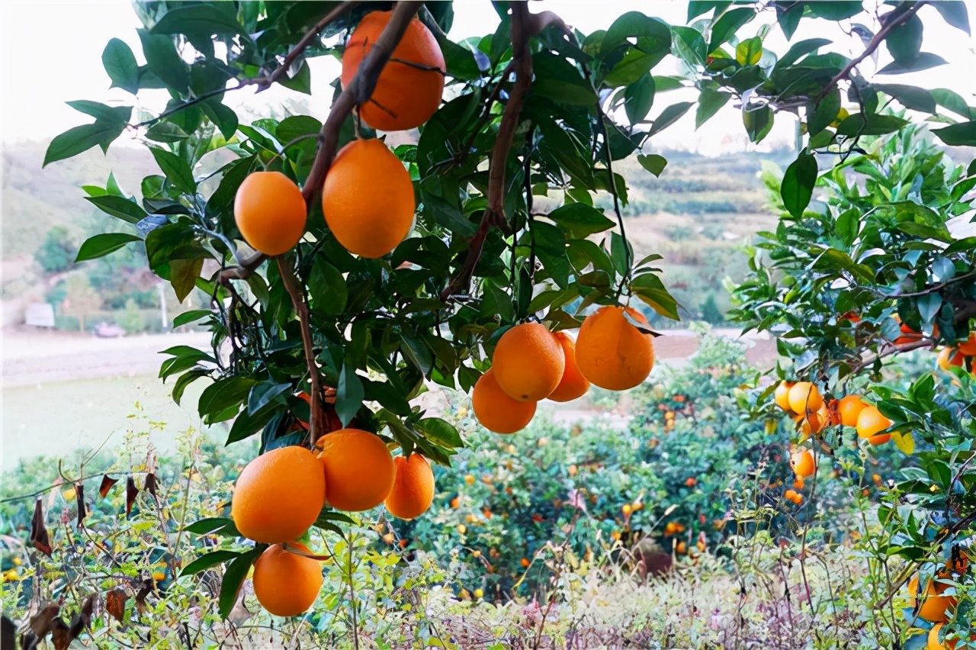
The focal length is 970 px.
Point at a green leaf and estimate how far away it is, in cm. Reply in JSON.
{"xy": [82, 139], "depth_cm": 75.4}
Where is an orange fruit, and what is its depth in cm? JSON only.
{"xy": [399, 74], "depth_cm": 64.3}
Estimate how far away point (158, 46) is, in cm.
70.1
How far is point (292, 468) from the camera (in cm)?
67.1
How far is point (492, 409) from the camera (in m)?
0.863
